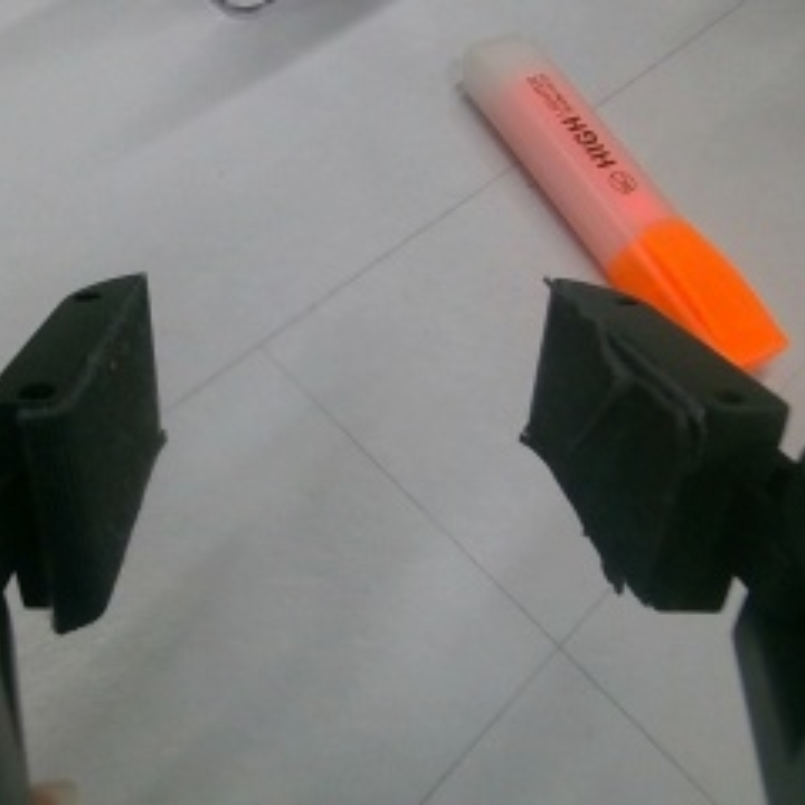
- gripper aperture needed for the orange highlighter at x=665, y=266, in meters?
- 0.024 meters.
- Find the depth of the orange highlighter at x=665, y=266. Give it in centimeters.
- 17.7 centimeters.
